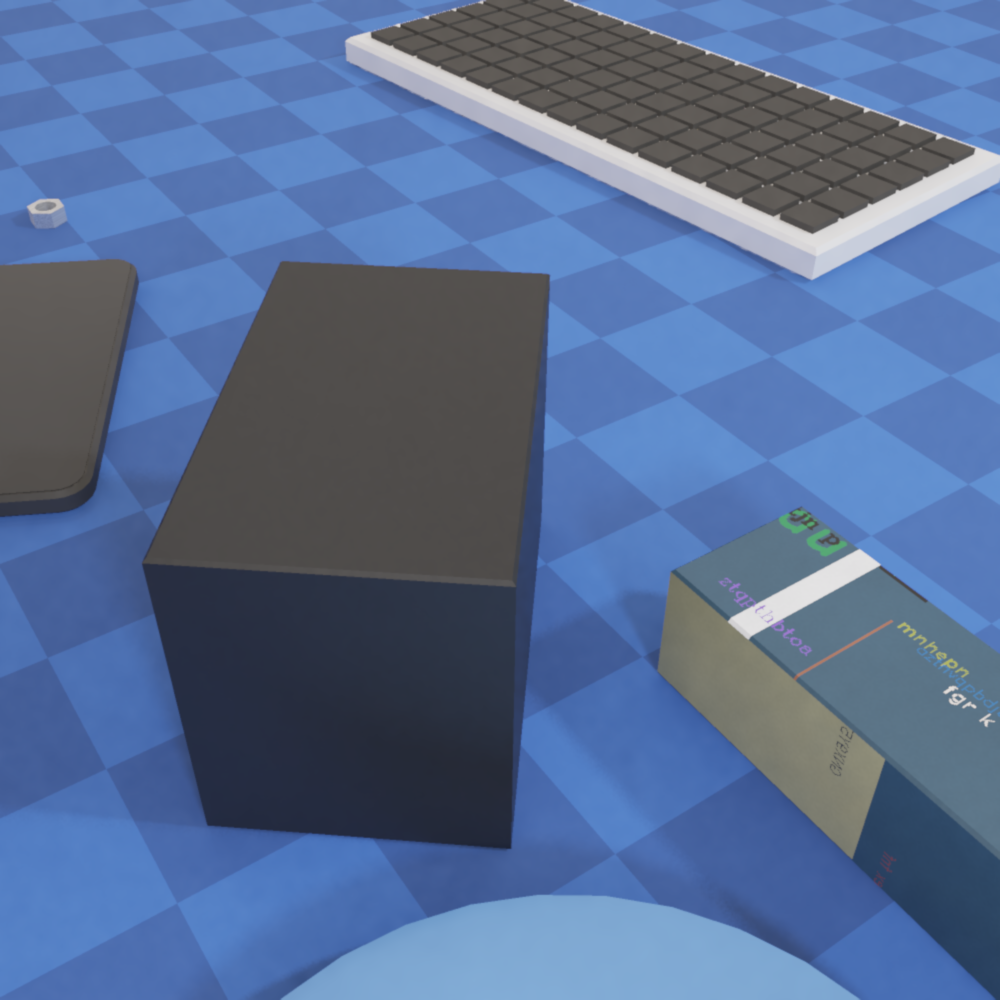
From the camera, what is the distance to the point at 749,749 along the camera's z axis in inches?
11.23

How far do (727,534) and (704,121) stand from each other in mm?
260

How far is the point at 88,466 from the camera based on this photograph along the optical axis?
1.183ft

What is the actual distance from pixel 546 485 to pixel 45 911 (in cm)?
18.1

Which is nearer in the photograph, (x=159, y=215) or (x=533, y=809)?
(x=533, y=809)

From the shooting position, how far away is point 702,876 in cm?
26.4

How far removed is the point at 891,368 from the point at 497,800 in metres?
0.236

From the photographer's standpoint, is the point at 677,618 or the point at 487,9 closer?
the point at 677,618

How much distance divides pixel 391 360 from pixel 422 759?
88mm

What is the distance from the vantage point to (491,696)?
0.236 meters

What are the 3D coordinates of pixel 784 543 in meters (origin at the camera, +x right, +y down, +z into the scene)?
(0.069, 0.010, 0.293)

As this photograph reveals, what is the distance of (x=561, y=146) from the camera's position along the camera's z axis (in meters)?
0.535

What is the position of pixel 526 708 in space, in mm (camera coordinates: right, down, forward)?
(7, 52, 300)

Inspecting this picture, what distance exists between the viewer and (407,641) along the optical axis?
0.228m

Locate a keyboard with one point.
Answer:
[683,127]

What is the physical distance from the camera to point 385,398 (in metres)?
0.260

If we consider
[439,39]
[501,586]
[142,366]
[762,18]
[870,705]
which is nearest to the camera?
[501,586]

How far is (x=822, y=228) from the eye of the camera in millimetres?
465
